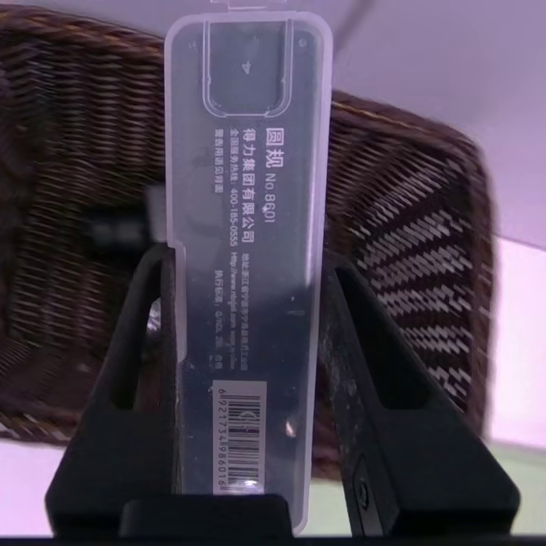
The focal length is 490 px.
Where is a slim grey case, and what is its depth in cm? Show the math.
Pixel: (244, 250)
Edge pixels: (175, 271), (319, 271)
Span in the image = 319 - 175 = 144 px
Physical span ≈ 4.0 cm
Distance = focal length · physical span / span in the image = 490 · 4.0 / 144 = 13.6 cm
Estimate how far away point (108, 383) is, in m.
0.10
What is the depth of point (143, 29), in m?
0.25
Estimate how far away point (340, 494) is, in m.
0.32
